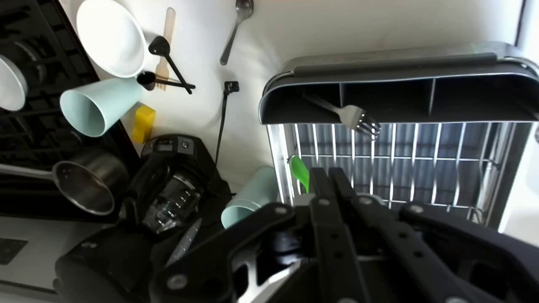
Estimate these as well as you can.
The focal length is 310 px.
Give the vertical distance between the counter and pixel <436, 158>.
approx. 1.9 inches
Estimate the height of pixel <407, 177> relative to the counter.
approx. 1.8 inches
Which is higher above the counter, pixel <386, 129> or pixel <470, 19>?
pixel <386, 129>
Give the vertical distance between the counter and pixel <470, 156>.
approx. 1.7 inches
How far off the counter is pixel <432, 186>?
approx. 1.8 inches
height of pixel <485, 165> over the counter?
approx. 1.8 inches
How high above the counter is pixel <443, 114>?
approx. 5.8 inches
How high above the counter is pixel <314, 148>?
approx. 1.7 inches
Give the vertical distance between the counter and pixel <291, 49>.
approx. 0.0 inches
